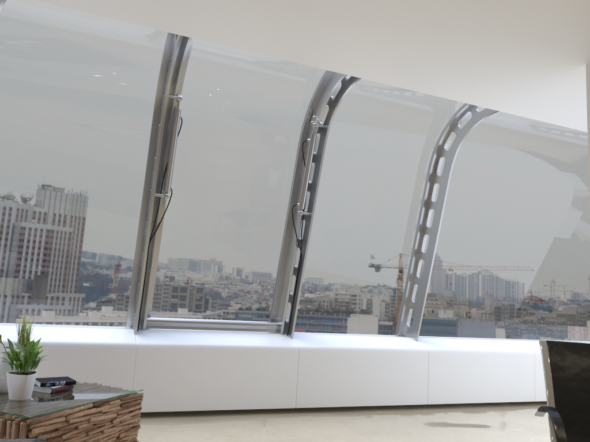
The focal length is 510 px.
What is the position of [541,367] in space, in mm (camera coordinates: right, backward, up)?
(2981, -6170, -1771)

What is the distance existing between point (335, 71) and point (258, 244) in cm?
201

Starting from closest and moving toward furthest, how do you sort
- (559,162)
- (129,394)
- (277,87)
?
1. (129,394)
2. (277,87)
3. (559,162)

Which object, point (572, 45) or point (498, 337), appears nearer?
point (572, 45)

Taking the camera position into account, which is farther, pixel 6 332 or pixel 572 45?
pixel 6 332

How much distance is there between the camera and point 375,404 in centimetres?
528

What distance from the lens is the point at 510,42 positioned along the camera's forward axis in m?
3.45

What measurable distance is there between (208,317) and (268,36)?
290cm

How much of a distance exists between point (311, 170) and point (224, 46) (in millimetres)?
1508

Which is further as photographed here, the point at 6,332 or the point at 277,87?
the point at 277,87

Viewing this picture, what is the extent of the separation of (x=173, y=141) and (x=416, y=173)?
9.06ft

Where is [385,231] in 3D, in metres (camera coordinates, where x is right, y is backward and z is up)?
(1.02, -5.76, -0.11)

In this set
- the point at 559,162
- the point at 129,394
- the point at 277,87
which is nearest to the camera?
the point at 129,394

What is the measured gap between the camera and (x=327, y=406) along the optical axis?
200 inches

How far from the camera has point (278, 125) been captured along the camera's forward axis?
5104 millimetres

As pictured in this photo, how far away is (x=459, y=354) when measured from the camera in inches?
226

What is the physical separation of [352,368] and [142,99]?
3332 millimetres

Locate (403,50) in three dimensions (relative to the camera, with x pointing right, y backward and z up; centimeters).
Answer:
(77, -364, 121)

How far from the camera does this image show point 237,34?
3556 millimetres

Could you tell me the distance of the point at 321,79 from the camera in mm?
4850

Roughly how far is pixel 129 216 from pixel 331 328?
2512 mm

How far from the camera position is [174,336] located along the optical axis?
477cm

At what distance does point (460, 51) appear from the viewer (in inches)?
142
